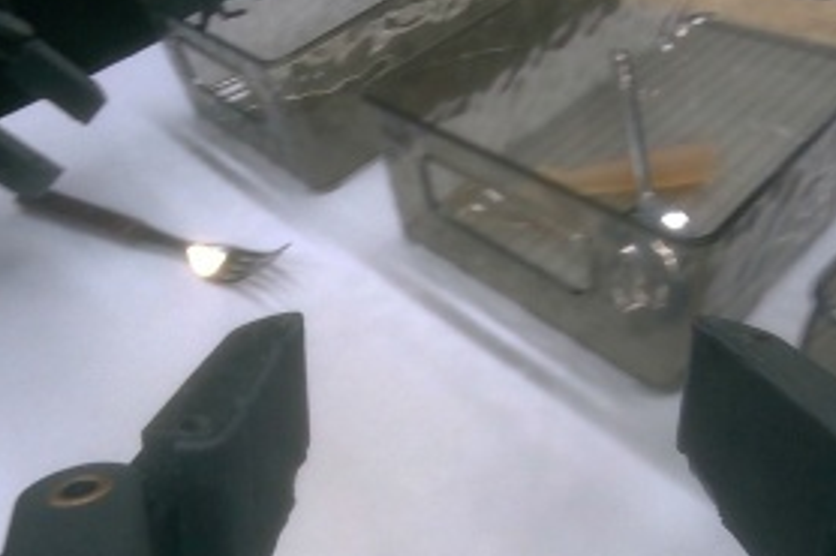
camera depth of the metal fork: 32.2 cm
